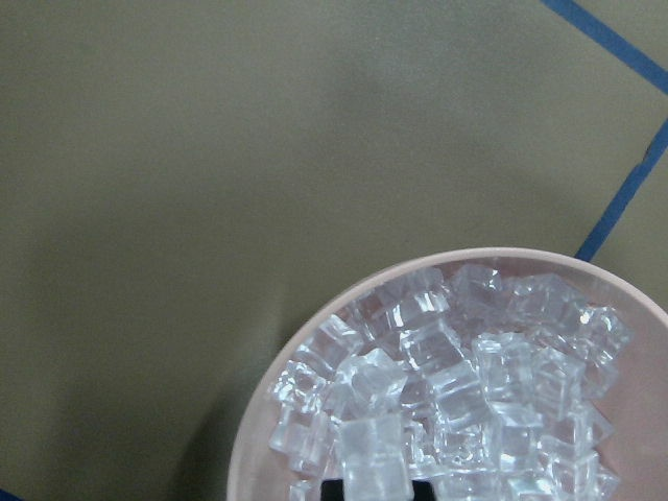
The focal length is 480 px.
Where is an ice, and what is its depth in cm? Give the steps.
Location: (504, 354)
Opposite edges: (501, 334), (504, 401)
Apparent size = sqrt((504 - 501)^2 + (401 - 334)^2) = 67 px
Physical size: about 3.1 cm
Distance = focal length * physical size / apparent size = 480 * 3.1 / 67 = 22.2 cm
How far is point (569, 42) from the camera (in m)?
0.258
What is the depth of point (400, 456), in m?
0.165
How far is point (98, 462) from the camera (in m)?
0.275
